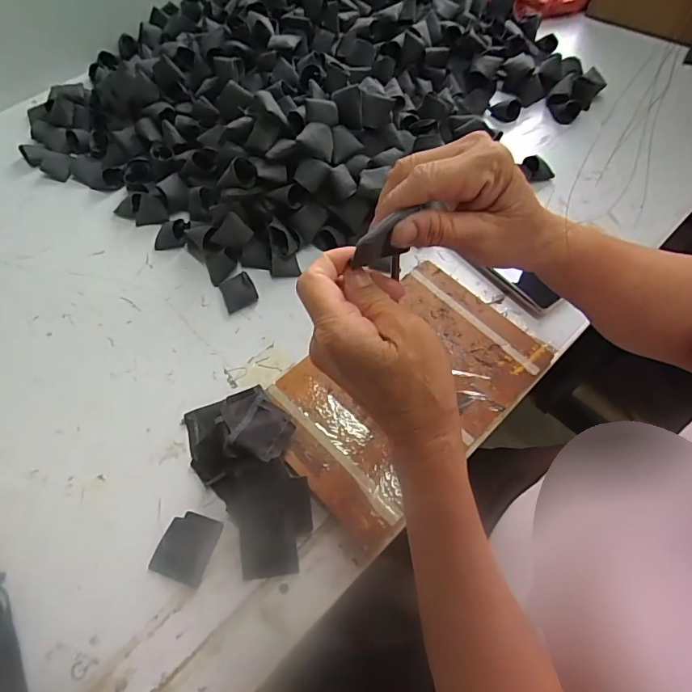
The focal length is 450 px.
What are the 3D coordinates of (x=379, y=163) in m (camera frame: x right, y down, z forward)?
(0.041, -0.222, 0.551)

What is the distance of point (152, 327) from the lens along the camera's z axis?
1.684ft

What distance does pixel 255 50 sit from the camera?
0.636 meters

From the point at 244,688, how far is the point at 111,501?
19.6 cm

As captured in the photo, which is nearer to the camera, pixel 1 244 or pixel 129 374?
pixel 129 374

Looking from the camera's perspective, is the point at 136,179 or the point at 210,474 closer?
the point at 210,474

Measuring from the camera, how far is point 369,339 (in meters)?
0.221

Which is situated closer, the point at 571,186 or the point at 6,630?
the point at 6,630

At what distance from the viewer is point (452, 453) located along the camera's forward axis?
0.762ft

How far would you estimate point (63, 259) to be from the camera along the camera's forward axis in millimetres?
569

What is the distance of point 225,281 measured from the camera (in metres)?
0.533

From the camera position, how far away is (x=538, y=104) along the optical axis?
0.682m

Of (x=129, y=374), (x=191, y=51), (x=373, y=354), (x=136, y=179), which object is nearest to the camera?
(x=373, y=354)

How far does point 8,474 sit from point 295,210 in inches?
15.76

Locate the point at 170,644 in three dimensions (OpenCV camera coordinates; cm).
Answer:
(-14.1, 24.0, 36.4)

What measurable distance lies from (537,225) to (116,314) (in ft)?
1.525

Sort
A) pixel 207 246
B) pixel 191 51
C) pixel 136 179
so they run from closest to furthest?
1. pixel 207 246
2. pixel 136 179
3. pixel 191 51

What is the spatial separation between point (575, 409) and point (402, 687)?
0.811 m

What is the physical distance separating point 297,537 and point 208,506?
8.8cm

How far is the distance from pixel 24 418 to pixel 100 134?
1.357ft

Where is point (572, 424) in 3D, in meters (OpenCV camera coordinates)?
(0.569, 0.196, 1.133)

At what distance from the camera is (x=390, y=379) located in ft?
0.739

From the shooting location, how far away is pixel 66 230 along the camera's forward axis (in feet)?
1.952
